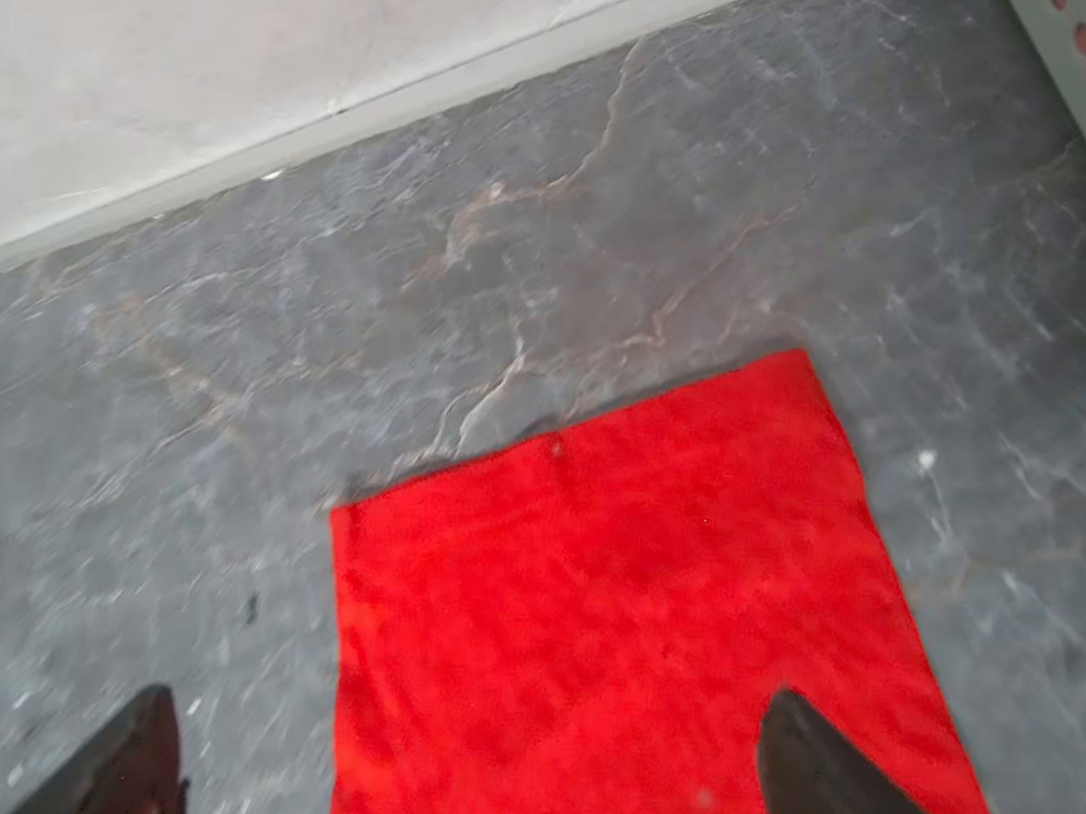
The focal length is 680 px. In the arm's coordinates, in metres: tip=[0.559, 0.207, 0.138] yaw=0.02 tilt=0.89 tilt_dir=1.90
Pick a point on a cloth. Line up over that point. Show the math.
Cloth: pixel (591, 592)
Where the gripper would land: (613, 658)
Gap right in the image: about -0.005 m
Gap up in the image: about 0.017 m
Image right, in the arm's axes = (cos(yaw), sin(yaw)) = (cos(0.02), sin(0.02)) = (1.000, 0.020)
Image up, in the arm's axes = (-sin(yaw), cos(yaw)) = (-0.020, 1.000)
Move = gap right * image right + gap up * image up = -0.005 * (1.000, 0.020) + 0.017 * (-0.020, 1.000) = (-0.005, 0.017) m
Goal = tip + move = (0.559, 0.207) + (-0.005, 0.017) = (0.554, 0.224) m
Distance to move = sqrt((-0.005)^2 + 0.017^2) = 0.018 m
Already lined up (within 0.02 m)? 0.018 < 0.02, so yes
